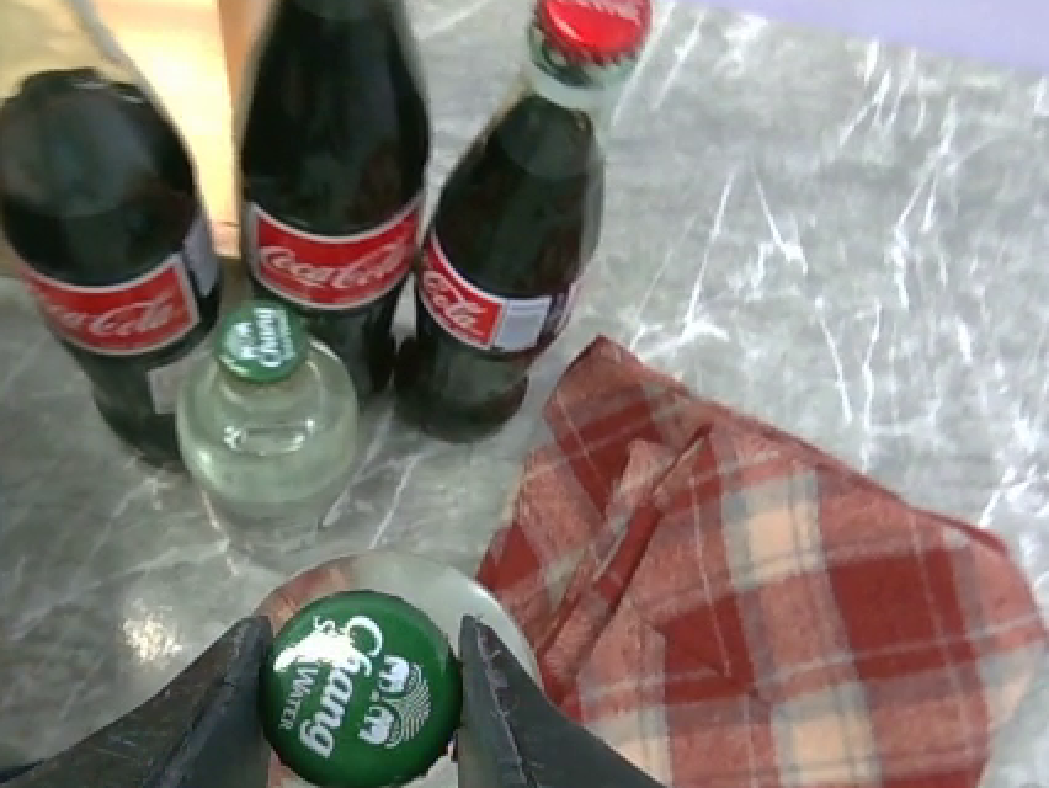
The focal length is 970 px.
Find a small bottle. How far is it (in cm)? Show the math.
Position in the image: (262, 419)
Edges: (191, 364), (348, 479)
Span in pixels = sqrt((348 - 191)^2 + (479 - 364)^2) = 195 px
True span: about 6.7 cm
Distance = focal length * true span / span in pixels = 970 * 6.7 / 195 = 33.3 cm
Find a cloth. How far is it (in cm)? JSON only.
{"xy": [774, 607], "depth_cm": 41.5}
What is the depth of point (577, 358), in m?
0.454
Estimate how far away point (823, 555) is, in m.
0.418
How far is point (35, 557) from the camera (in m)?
0.428
